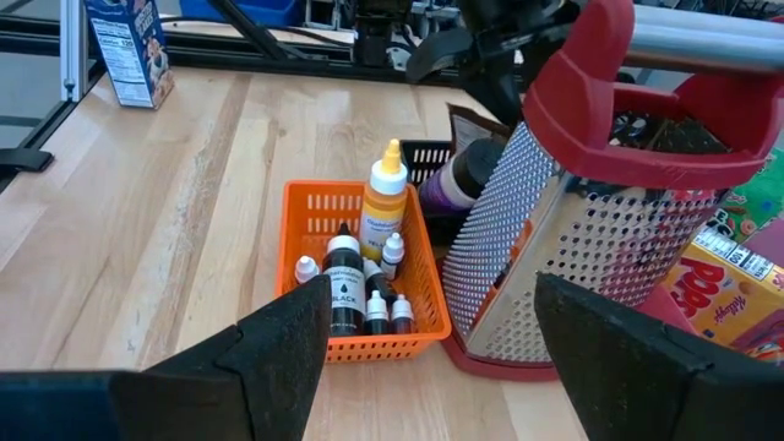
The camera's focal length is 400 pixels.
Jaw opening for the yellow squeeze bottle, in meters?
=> 0.03
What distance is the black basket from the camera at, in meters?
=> 0.42
